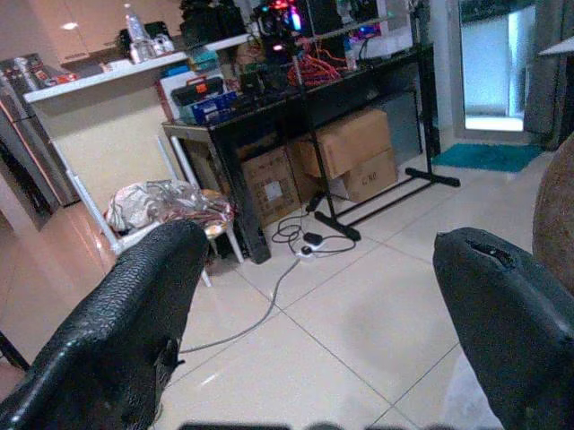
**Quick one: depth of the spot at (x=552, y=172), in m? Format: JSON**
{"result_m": 0.674}

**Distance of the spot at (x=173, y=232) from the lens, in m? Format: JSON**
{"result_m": 0.084}

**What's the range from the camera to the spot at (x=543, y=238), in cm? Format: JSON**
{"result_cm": 66.7}

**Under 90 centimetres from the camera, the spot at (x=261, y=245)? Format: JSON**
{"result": false}

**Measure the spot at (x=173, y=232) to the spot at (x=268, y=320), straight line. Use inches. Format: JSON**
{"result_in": 54.2}

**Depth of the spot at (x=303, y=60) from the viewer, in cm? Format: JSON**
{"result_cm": 155.3}

